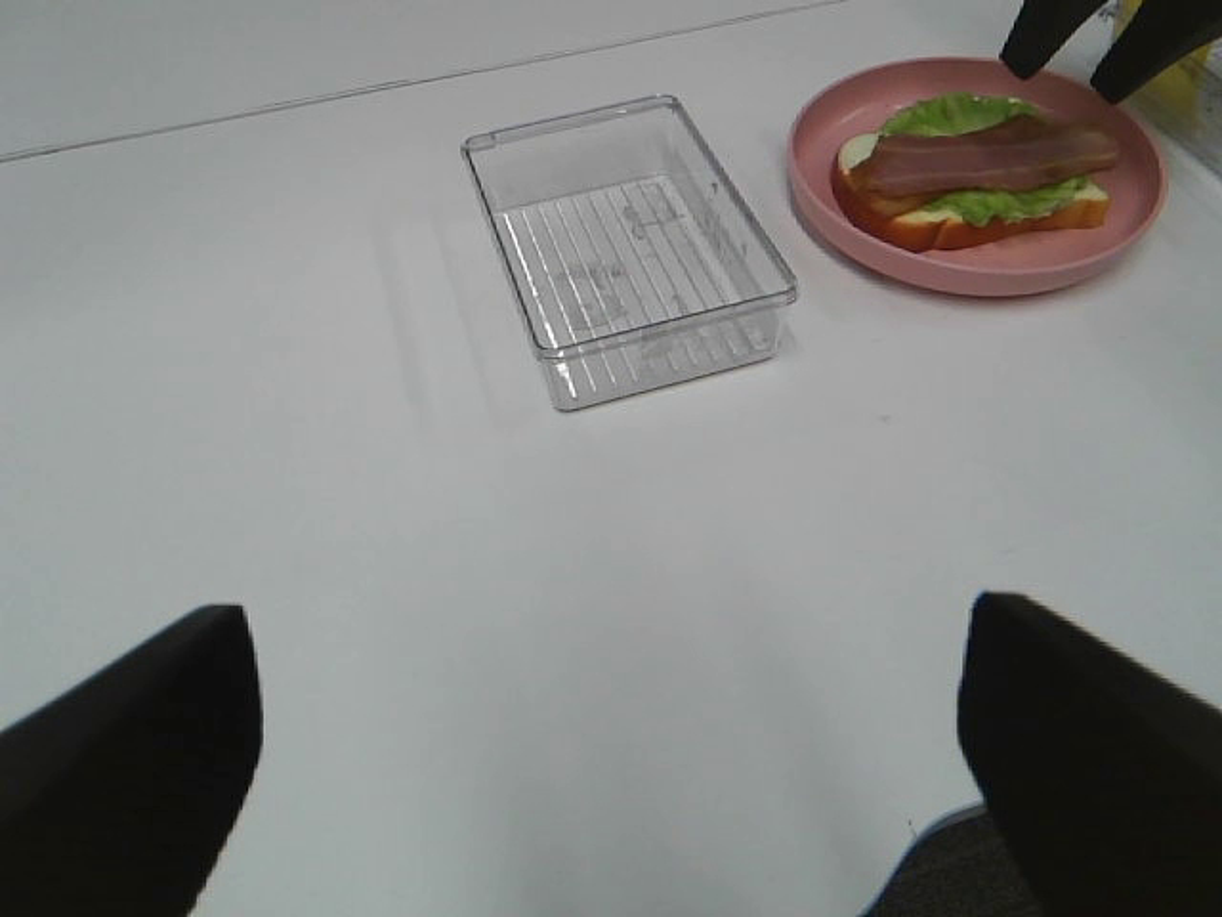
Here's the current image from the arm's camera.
Depth of the plate located at (x=1037, y=262) from the viewer?
Answer:
20.5 inches
Teleop here, how wide is the sandwich located at (x=965, y=170) so I can set the jaws?
Answer:
6.3 inches
What is the distance between the camera and the sandwich located at (x=965, y=170)?
Answer:
20.9 inches
